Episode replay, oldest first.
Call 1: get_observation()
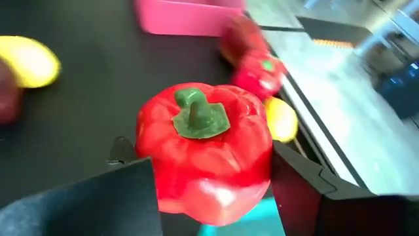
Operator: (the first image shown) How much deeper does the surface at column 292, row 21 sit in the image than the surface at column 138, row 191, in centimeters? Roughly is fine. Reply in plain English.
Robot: About 242 cm further away.
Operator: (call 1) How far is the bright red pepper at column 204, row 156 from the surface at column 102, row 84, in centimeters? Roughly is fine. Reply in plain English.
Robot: Approximately 25 cm.
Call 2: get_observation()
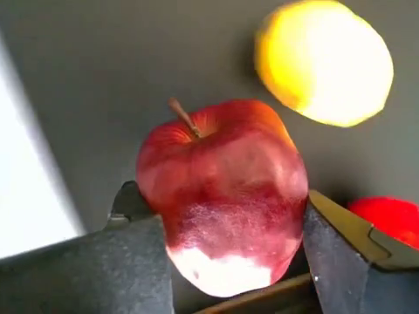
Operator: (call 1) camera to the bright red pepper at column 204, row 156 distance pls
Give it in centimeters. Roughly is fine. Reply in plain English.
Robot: 9 cm.
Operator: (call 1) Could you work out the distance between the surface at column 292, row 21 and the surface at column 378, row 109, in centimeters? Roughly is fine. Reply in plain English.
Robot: Just about 132 cm.
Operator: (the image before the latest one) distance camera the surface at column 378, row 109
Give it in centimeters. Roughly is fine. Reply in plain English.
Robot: 206 cm from the camera.
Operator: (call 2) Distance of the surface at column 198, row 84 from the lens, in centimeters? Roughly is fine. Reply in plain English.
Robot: 15 cm or so.
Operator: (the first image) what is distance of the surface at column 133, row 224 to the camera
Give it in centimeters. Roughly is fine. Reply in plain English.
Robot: The depth is 7 cm.
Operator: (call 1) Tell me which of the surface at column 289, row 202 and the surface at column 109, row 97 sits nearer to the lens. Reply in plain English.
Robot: The surface at column 289, row 202 is closer.
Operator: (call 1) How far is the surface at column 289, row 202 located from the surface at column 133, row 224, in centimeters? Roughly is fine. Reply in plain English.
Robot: Looks like 5 cm.
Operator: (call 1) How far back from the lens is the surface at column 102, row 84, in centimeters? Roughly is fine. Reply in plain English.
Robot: Estimated at 28 cm.
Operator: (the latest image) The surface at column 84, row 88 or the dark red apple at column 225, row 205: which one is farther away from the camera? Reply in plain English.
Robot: Looks like the surface at column 84, row 88.
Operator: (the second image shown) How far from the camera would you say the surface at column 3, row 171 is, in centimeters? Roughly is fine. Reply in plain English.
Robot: Roughly 15 cm from the viewpoint.
